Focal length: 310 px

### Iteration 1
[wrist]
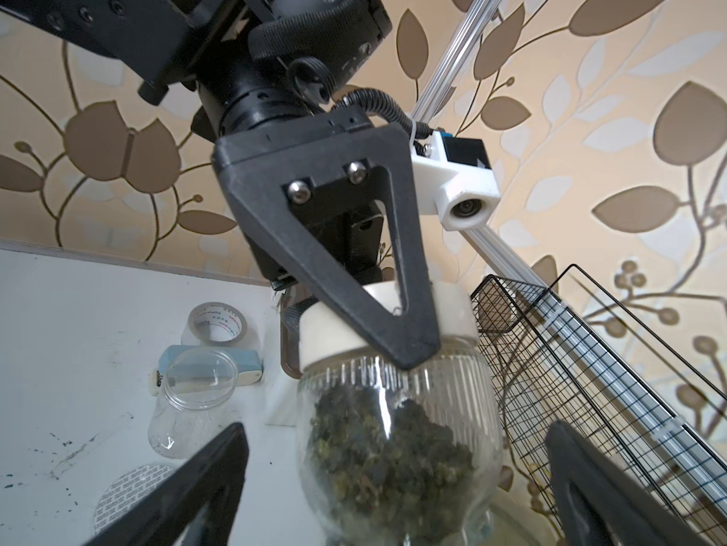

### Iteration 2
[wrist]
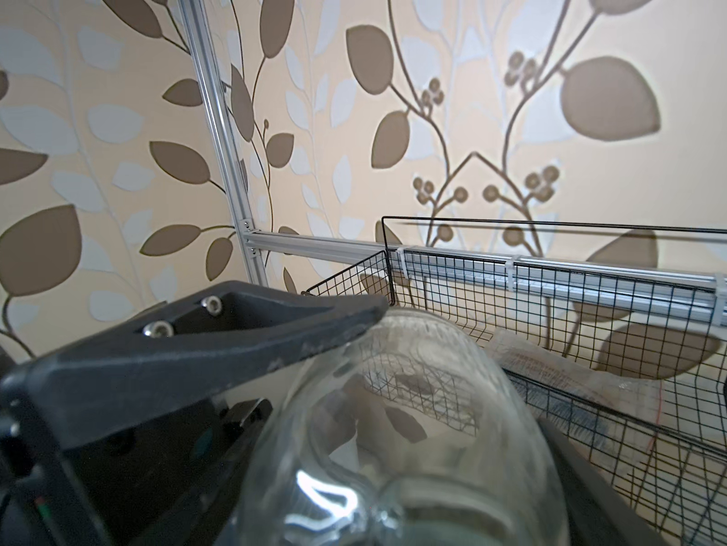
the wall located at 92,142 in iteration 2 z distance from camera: 61.9 cm
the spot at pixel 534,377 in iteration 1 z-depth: 41.7 cm
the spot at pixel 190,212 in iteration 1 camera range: 69.6 cm
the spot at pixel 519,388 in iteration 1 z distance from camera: 43.0 cm
